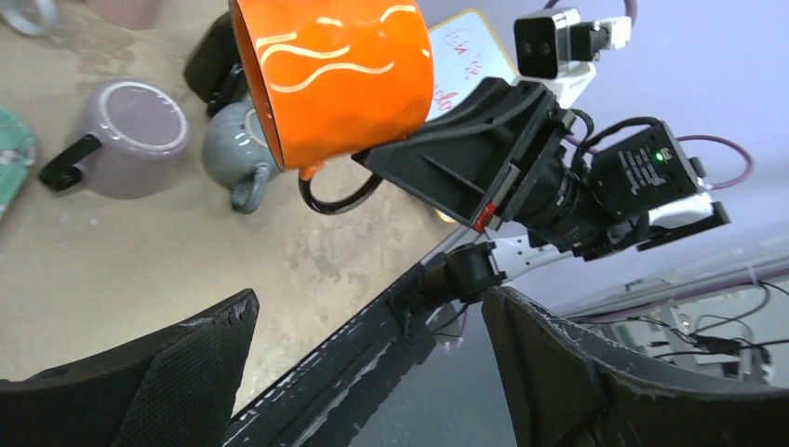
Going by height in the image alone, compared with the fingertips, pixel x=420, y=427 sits lower.
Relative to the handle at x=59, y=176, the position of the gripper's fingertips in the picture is lower.
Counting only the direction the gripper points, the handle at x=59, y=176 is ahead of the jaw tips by 17.2 centimeters.
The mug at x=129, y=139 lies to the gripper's left.
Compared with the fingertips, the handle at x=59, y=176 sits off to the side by 27.6 centimeters to the left.
